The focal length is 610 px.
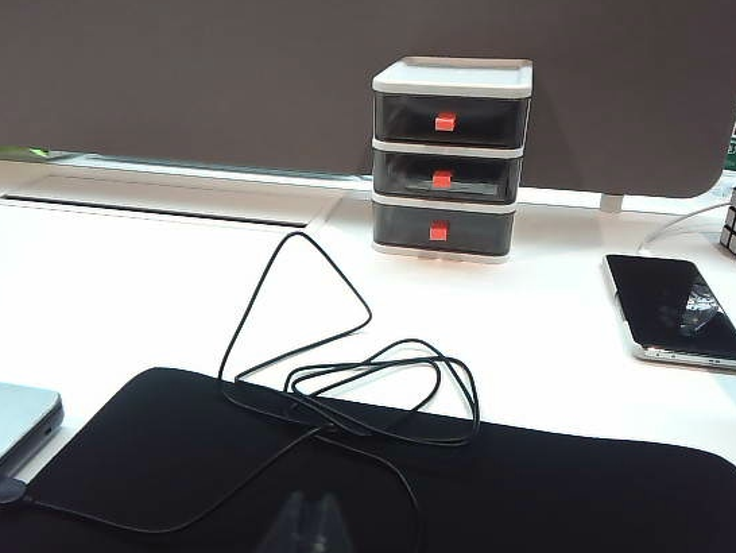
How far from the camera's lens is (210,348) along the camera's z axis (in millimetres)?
435

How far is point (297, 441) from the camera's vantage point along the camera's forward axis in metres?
0.334

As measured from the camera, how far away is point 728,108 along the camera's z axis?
609mm

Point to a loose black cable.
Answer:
[337,393]

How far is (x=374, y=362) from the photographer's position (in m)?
0.416

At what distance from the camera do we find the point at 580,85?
631mm

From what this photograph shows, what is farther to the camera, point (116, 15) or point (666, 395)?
point (116, 15)

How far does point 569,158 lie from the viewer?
66.8 centimetres

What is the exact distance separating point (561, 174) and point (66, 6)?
60.4 cm

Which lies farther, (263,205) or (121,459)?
(263,205)

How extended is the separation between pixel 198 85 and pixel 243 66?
6.4 cm

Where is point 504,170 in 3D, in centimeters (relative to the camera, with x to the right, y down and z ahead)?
(11.7, -9.1, 52.7)

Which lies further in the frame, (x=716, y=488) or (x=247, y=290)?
(x=247, y=290)

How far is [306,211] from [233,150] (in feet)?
0.499

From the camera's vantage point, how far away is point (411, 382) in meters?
0.398

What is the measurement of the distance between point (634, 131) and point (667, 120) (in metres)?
0.032

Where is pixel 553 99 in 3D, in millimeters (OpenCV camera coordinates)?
(194, -185, 643)

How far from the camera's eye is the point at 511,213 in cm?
54.6
